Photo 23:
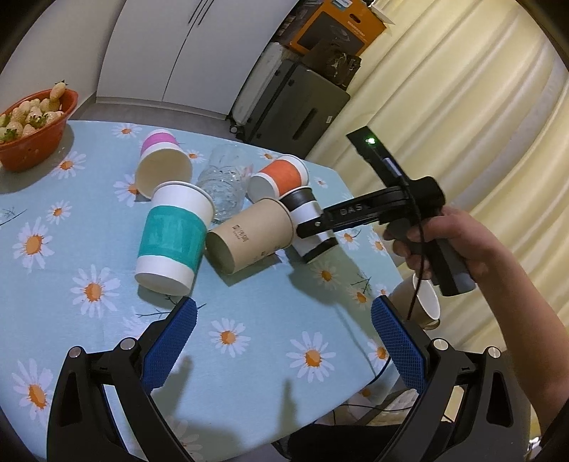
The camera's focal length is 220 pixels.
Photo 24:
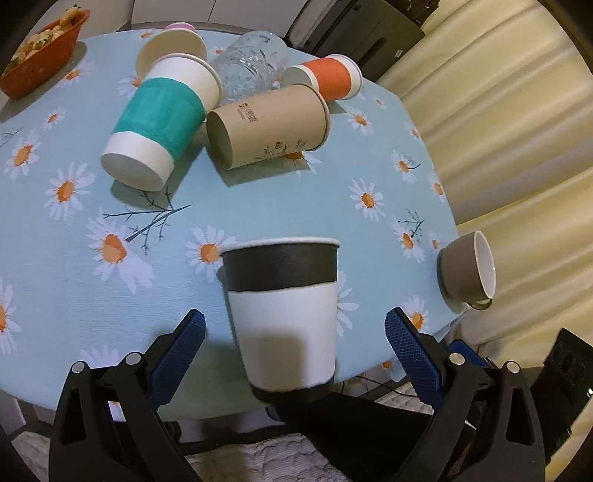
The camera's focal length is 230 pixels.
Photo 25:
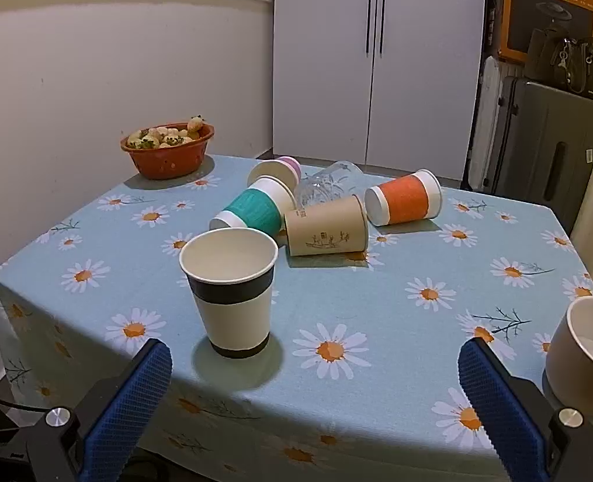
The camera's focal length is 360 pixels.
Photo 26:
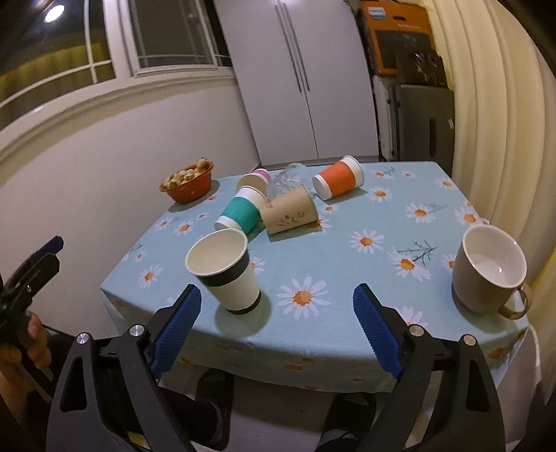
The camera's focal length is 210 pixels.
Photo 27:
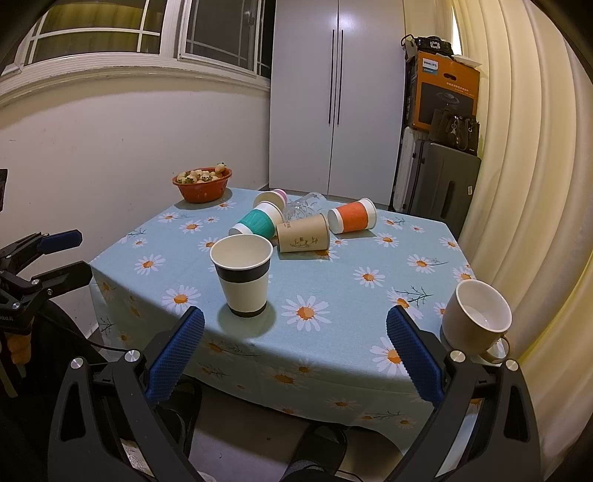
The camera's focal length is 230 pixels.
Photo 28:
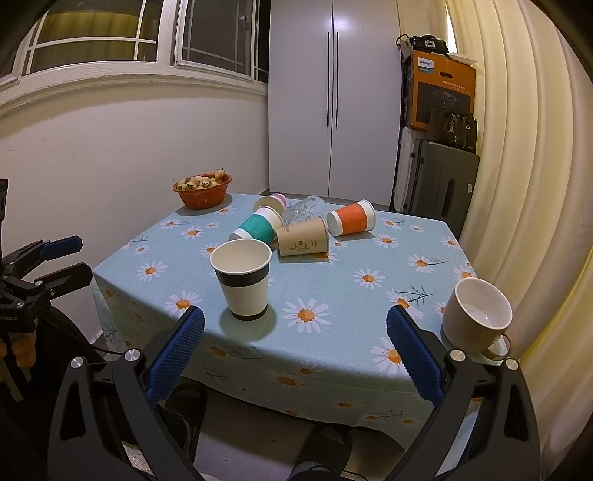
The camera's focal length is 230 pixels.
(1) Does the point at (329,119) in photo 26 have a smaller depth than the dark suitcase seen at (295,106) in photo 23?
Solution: No.
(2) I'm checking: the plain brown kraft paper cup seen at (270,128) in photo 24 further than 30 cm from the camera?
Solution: No.
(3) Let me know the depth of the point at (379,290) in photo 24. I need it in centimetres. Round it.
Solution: 22 cm.
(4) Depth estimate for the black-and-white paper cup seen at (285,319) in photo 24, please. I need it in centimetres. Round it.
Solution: 11 cm.
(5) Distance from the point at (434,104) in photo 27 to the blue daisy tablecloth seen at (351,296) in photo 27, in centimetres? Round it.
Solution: 136 cm.
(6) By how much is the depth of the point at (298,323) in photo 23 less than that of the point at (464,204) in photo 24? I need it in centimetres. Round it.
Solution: 43 cm.
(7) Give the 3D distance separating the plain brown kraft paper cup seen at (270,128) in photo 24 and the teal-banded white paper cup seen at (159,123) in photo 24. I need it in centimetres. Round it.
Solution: 8 cm.
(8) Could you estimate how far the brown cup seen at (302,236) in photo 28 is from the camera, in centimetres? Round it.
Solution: 40 cm.
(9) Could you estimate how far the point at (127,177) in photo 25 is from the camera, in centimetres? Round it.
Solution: 98 cm.
